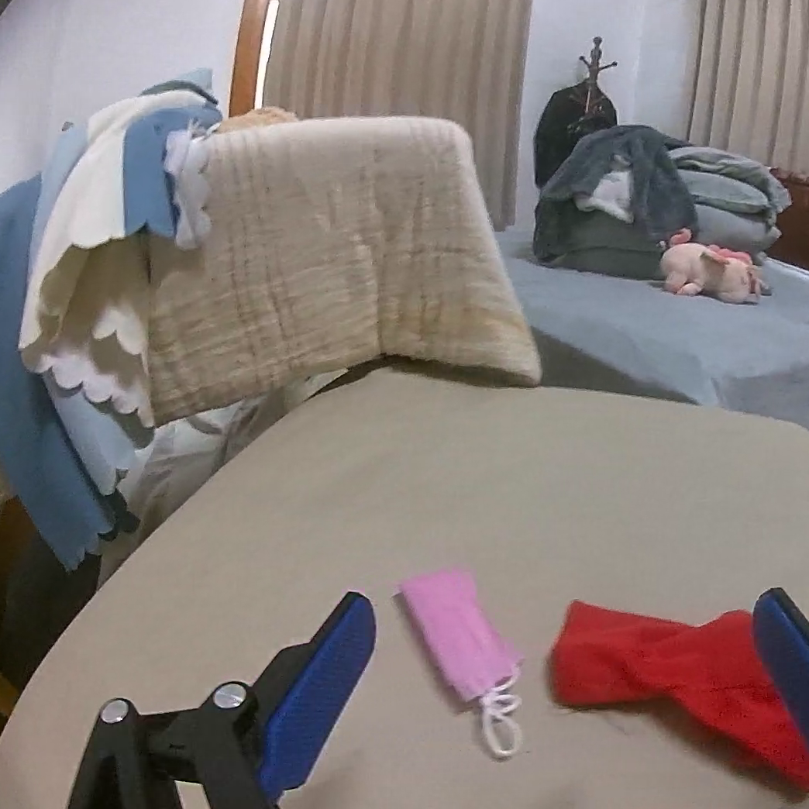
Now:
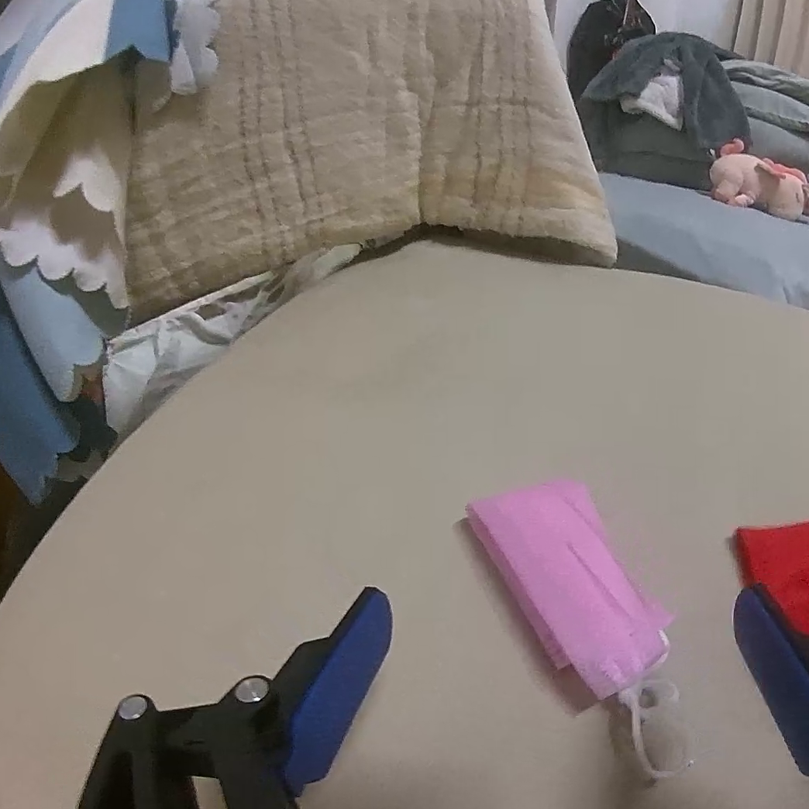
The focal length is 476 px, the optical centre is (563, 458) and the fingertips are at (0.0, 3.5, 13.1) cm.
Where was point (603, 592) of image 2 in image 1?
[472, 637]
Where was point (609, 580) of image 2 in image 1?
[477, 630]
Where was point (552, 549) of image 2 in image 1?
[443, 611]
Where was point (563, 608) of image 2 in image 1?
[448, 647]
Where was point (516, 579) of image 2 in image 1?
[424, 630]
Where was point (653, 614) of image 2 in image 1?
[506, 652]
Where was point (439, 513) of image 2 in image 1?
[380, 590]
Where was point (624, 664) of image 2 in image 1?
[481, 681]
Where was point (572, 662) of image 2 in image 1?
[452, 680]
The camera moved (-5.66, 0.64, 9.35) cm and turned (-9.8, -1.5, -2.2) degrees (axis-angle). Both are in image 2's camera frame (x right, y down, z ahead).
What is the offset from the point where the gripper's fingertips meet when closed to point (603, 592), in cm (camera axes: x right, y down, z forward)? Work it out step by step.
In image 1: (472, 637)
Lens distortion: too large to triangulate
Depth by eye ≈ 15.2 cm
Right of the camera = (x − centre x) × depth / focal length = (603 − 563) × 15.2 / 476 = 1.3 cm
Down from the camera = (y − centre y) × depth / focal length = (592 − 458) × 15.2 / 476 = 4.3 cm
From the fingertips = (right, down, depth) − fingertips = (1.3, 4.3, 15.2) − (0.0, 3.5, 13.1) = (1.3, 0.8, 2.1) cm
Between the fingers? no
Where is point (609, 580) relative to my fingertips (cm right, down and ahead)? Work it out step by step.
In image 1: (477, 630)
Lens distortion: too large to triangulate
Depth by eye ≈ 15.5 cm
Right of the camera = (x − centre x) × depth / focal length = (609 − 563) × 15.5 / 476 = 1.5 cm
Down from the camera = (y − centre y) × depth / focal length = (580 − 458) × 15.5 / 476 = 4.0 cm
From the fingertips = (right, down, depth) − fingertips = (1.5, 4.0, 15.5) − (0.0, 3.5, 13.1) = (1.5, 0.5, 2.4) cm
Between the fingers? no
